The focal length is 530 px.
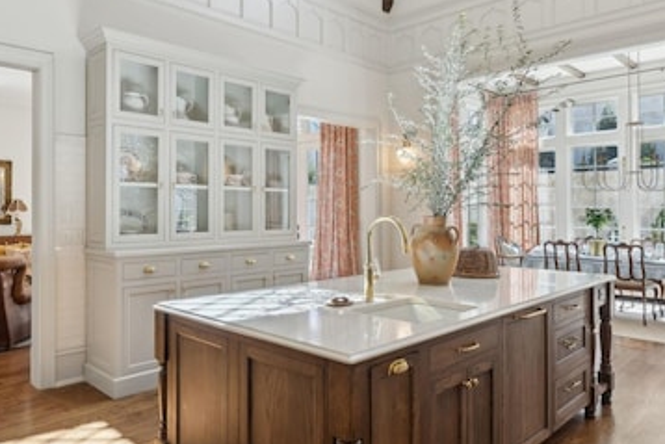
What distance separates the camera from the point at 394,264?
21.6ft

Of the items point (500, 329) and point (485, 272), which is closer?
point (500, 329)

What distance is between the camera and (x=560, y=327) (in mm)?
2812

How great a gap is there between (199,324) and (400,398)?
2.72ft

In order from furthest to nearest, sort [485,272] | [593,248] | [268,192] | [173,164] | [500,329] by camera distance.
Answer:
[593,248]
[268,192]
[173,164]
[485,272]
[500,329]

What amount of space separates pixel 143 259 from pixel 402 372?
7.73 ft

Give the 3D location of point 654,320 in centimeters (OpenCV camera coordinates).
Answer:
(352, 109, 615)

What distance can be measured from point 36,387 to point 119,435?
1.16 meters

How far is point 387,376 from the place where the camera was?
5.50 feet

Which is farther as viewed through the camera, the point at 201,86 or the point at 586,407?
the point at 201,86

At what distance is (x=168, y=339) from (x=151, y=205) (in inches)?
69.1

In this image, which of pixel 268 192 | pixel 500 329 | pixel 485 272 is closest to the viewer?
pixel 500 329

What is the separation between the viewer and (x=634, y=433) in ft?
10.0

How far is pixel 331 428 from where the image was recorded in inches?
62.5

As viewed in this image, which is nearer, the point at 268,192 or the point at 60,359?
the point at 60,359

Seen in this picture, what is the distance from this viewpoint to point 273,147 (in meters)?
4.54

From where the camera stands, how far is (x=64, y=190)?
3616 millimetres

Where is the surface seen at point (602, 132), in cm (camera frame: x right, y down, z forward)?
(386, -129, 800)

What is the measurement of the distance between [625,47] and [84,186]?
4744 mm

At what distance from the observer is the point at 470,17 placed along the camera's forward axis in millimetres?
5839

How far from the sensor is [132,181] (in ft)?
11.9

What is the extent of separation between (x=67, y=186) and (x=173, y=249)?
0.88 meters

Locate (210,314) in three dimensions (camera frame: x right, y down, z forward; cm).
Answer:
(-49, 37, 204)
